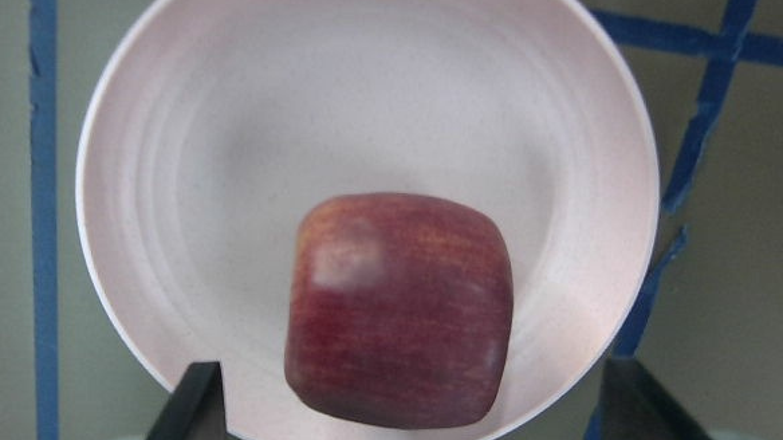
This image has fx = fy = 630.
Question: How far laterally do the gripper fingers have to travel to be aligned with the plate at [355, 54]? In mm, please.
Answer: Left by 16 millimeters

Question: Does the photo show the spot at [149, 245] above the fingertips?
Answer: Yes

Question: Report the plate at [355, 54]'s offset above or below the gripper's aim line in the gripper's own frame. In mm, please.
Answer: Up by 85 millimeters

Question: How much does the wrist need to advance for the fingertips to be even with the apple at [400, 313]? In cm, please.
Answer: Roughly 1.3 centimeters

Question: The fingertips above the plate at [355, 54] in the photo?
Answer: No

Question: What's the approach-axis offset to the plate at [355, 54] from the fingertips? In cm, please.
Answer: Roughly 7.7 centimeters

